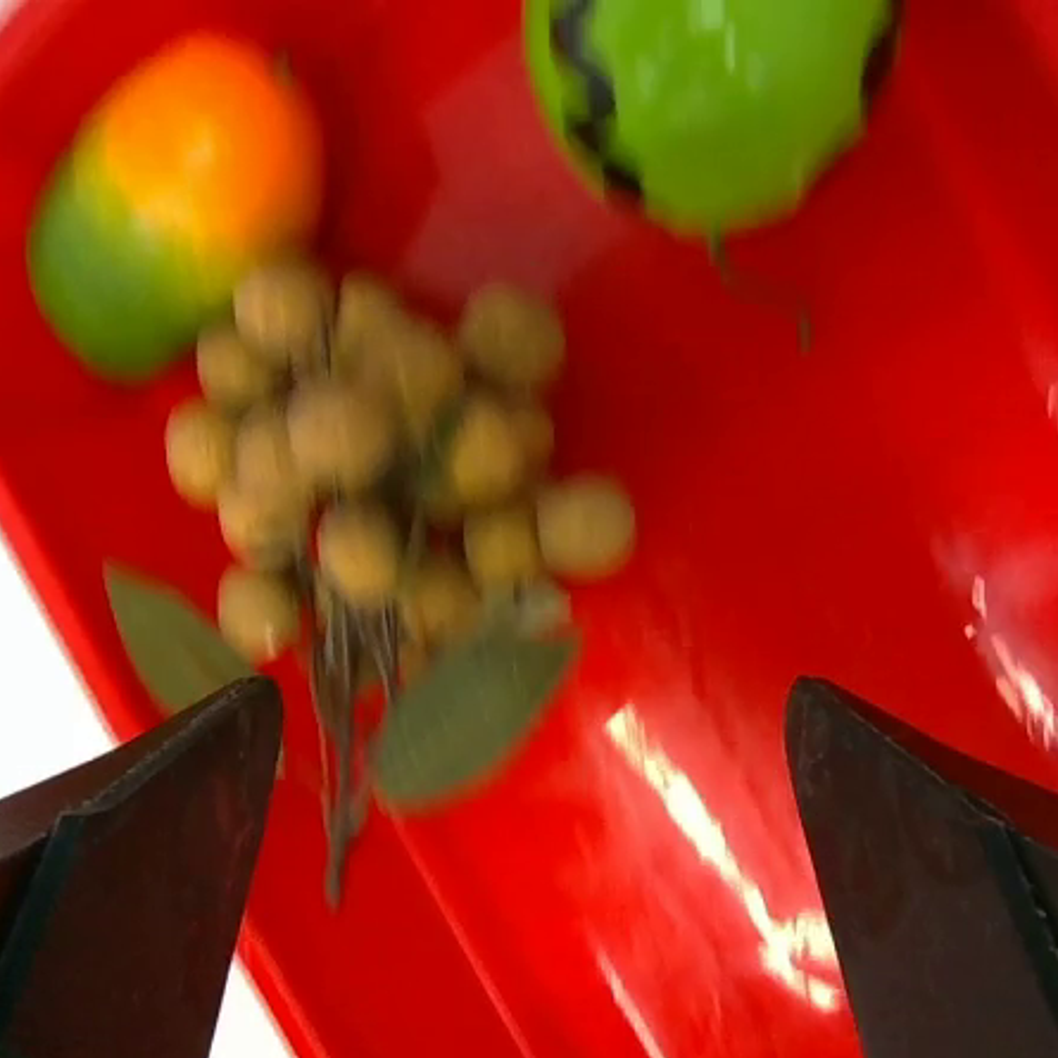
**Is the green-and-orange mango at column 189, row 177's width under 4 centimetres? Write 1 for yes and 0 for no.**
0

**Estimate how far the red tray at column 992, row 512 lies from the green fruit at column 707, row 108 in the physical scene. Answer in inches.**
5.2 inches.

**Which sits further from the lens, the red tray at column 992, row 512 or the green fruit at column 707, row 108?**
The red tray.

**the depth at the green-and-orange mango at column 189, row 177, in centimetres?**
24.6 centimetres.

